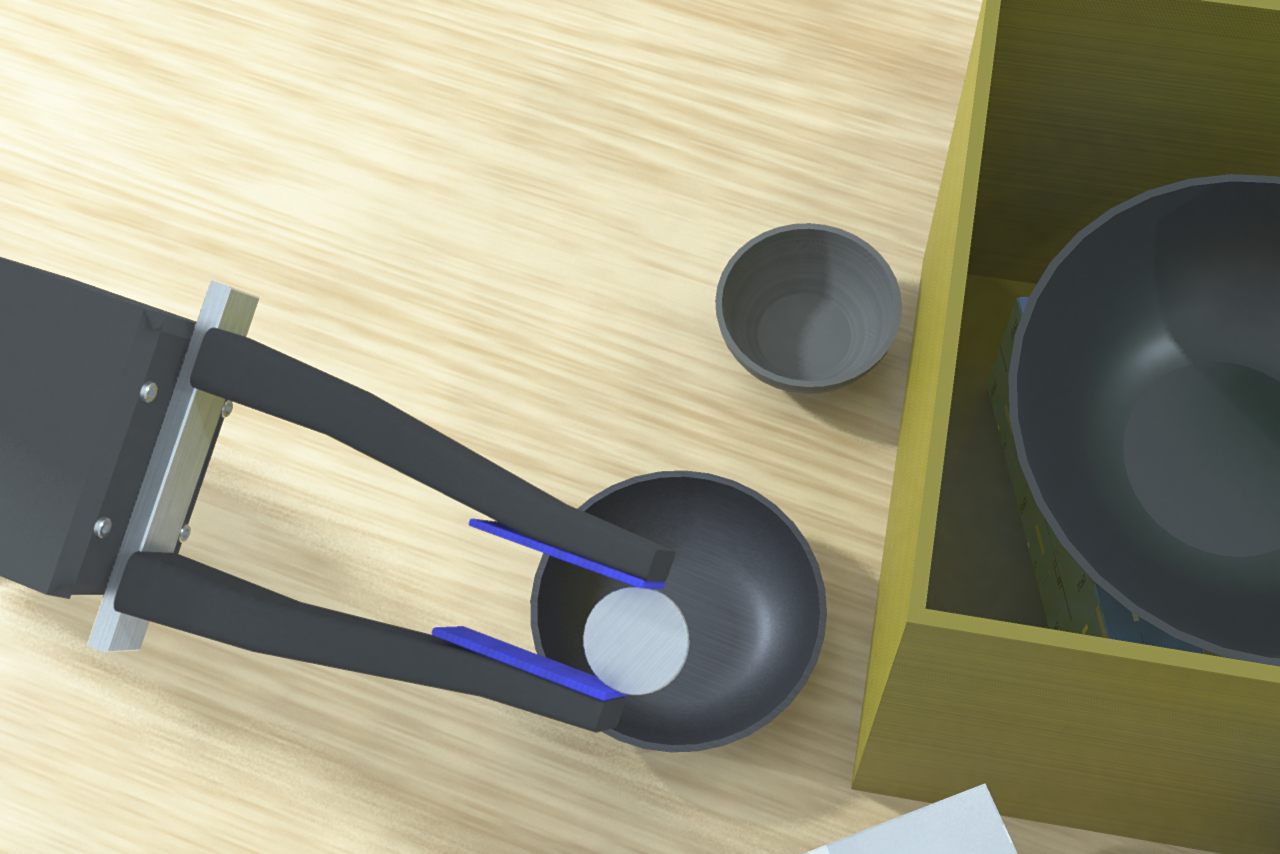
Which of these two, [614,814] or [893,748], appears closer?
[893,748]

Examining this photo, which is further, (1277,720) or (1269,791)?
(1269,791)

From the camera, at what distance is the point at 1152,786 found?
675 millimetres

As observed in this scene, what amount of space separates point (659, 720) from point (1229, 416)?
263mm

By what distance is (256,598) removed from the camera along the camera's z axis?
1.402ft

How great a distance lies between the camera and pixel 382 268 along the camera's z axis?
87.3cm

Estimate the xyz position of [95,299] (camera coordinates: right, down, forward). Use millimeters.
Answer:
(-129, -30, 427)

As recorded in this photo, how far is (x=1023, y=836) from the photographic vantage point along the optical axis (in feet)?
2.461

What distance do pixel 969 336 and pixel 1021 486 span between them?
8.6 cm

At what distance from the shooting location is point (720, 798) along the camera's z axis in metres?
0.760

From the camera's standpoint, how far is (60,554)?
424 millimetres

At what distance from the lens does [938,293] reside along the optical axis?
676 mm

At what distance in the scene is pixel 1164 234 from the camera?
692 mm

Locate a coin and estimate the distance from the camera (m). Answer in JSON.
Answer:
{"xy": [636, 640], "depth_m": 0.411}

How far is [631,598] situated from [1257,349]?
0.392 meters

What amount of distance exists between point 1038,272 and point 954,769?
259mm

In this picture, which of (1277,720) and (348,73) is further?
(348,73)

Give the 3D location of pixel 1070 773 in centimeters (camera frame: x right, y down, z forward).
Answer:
(16.2, 13.1, 67.9)
